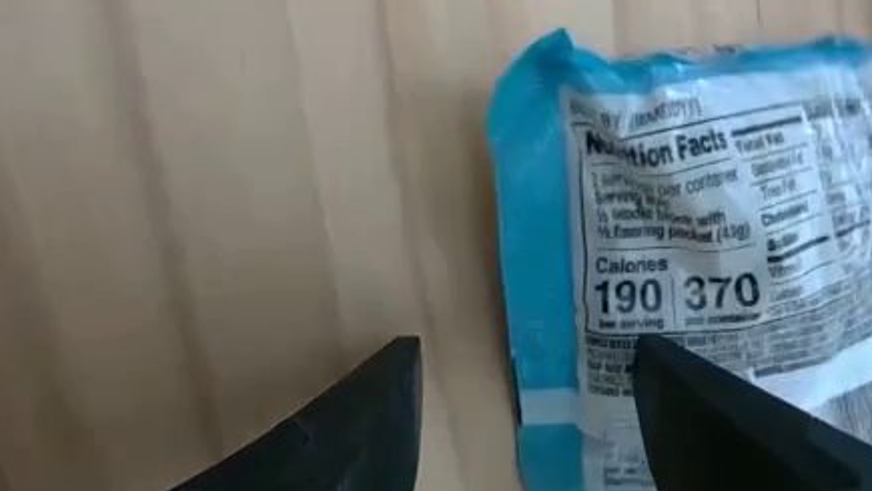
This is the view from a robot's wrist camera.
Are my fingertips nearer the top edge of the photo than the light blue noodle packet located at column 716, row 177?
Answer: no
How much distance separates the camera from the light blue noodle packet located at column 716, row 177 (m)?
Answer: 0.105 m
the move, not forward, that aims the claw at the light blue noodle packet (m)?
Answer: right 0.029 m, up 0.030 m
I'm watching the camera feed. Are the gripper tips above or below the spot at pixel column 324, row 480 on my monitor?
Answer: above
